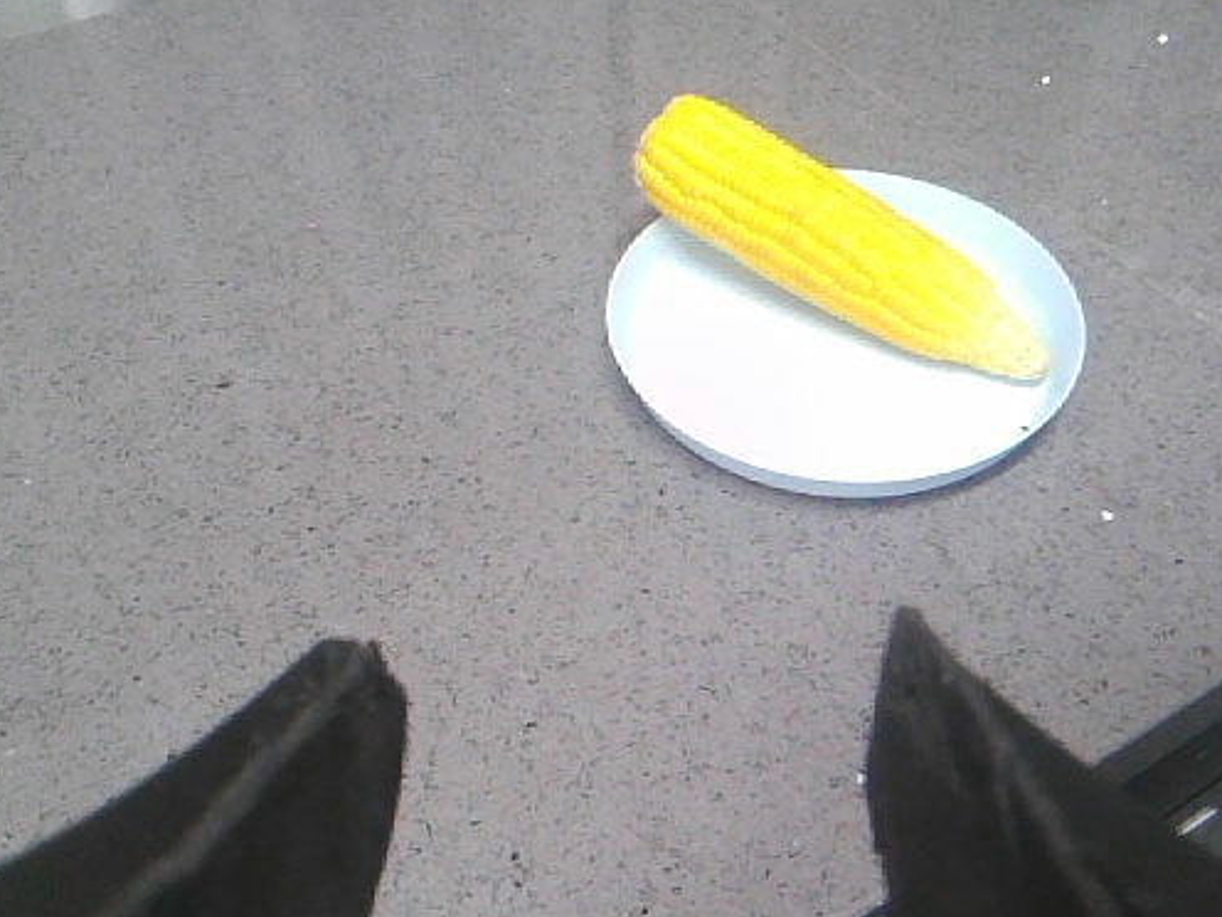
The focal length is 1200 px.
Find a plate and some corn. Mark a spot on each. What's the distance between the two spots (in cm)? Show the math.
Plate: pixel (801, 405), depth ≈ 45.2 cm
Corn: pixel (715, 171), depth ≈ 46.8 cm
Difference across the image ≈ 9.6 cm
Depth difference = 46.8 − 45.2 = 1.6 cm
Total distance = √(difference across the image² + depth difference²) = √(9.6² + 1.6²) = 9.7 cm
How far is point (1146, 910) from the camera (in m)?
0.07
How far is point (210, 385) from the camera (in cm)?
47.7
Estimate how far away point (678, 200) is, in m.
0.48
